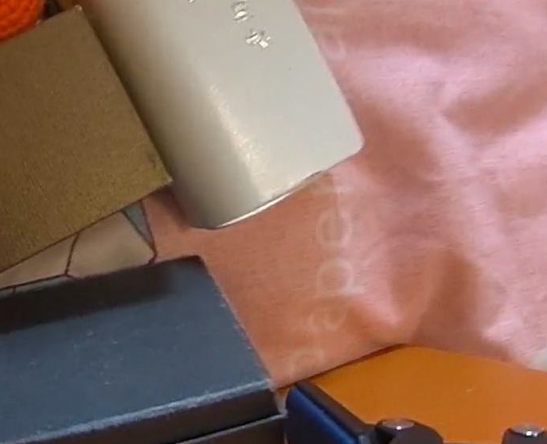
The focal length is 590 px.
<question>Estimate the real-world distance between the orange box @ column 502, row 407 and the point at column 392, row 243. Report lengths in centimetres. A rough figure will do. Leave out the unit.</question>
<answer>8</answer>
<question>Measure how far the point at column 39, row 410 and the point at column 452, row 432 are from each other. Report lengths in centimetres. A rough figure will do. Leave out the unit.</question>
<answer>11</answer>
<question>Of the two, the orange box @ column 502, row 407 and the point at column 474, row 155, which is closest to the camera?</question>
<answer>orange box @ column 502, row 407</answer>
